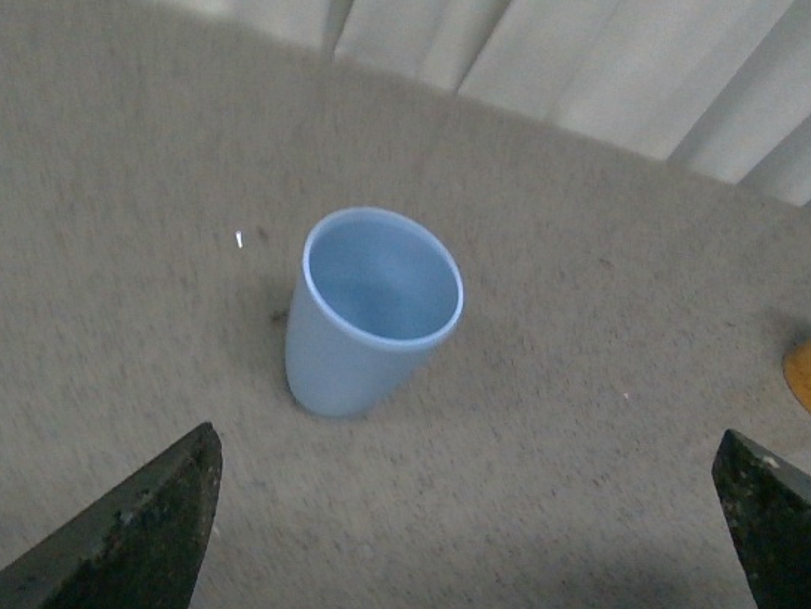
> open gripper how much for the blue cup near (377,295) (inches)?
2.8 inches
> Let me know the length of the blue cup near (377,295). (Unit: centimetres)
10.7 centimetres
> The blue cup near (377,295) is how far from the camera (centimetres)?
33.5 centimetres
